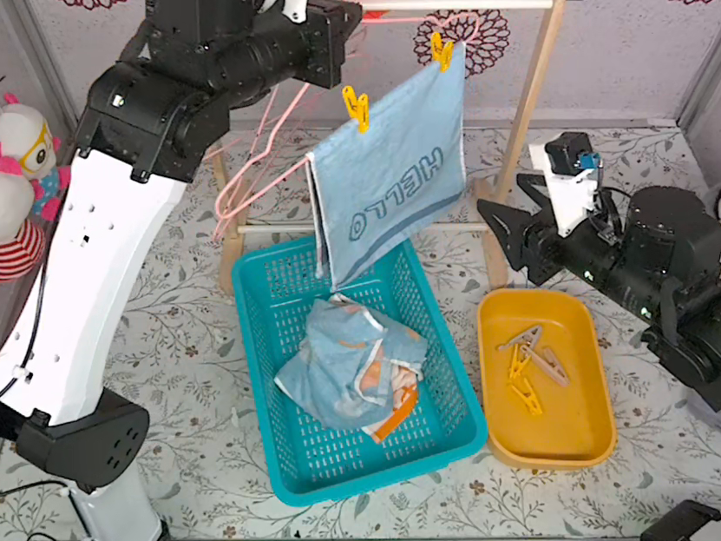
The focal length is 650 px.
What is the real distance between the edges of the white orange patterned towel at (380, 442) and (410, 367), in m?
0.107
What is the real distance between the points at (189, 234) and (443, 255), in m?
0.428
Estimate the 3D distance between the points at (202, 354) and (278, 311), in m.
0.127
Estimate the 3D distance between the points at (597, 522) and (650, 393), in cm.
19.9
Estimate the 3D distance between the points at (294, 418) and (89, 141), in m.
0.576
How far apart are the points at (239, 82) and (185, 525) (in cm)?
60.0
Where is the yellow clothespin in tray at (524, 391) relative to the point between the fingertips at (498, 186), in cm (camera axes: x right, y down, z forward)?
8.3, 28.3, 21.0
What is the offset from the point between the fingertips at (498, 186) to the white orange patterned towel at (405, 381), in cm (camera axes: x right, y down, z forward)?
-8.1, 26.9, 20.8
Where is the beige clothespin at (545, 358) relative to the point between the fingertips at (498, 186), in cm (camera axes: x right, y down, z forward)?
12.0, 24.5, 23.7
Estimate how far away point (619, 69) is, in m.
1.182
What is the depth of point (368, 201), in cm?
79.3
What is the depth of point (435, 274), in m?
1.032
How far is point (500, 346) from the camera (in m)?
0.938
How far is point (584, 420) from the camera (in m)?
0.881
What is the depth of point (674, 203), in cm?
50.7
